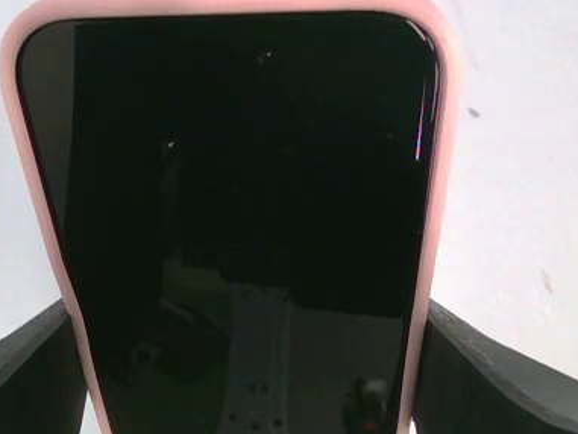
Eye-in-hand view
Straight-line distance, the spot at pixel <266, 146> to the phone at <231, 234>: 0.7 inches.
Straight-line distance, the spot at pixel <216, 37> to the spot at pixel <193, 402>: 3.1 inches.
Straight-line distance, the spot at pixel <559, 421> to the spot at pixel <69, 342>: 3.5 inches.
